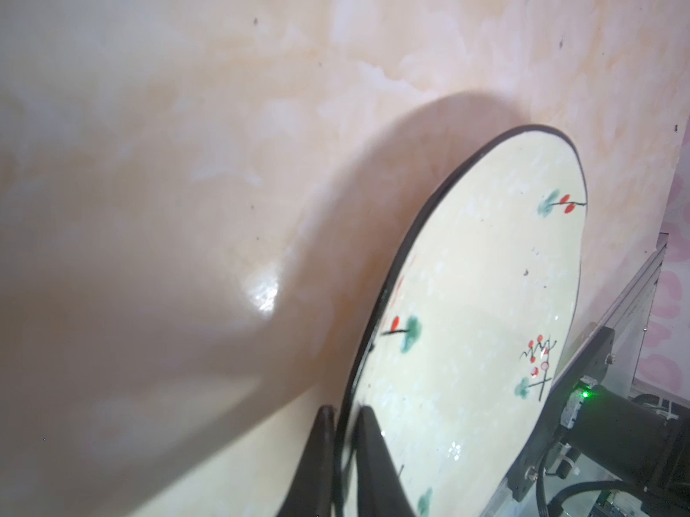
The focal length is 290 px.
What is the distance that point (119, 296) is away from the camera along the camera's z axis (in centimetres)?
6.7

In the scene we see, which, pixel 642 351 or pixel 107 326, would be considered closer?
pixel 107 326

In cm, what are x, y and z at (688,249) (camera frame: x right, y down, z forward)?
(49.2, -1.2, 41.4)

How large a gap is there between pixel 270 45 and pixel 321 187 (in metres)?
0.036

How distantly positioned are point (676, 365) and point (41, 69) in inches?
29.91

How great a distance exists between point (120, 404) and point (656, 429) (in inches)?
15.00

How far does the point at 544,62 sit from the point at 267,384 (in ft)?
0.603

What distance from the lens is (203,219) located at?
73 mm

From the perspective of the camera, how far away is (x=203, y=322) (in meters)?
0.079

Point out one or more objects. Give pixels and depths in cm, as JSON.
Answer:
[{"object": "cream floral-sprig plate", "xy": [477, 291], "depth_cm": 13.5}]

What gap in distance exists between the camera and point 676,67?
255mm

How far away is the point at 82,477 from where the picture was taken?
0.236ft

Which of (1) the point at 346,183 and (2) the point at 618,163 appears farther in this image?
(2) the point at 618,163

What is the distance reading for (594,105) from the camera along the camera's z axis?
0.183m

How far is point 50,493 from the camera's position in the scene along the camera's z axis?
0.069 metres

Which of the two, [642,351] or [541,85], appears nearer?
[541,85]

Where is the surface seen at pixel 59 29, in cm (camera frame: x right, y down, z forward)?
(-5.2, -3.9, 5.2)

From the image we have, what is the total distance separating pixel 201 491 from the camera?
0.301ft
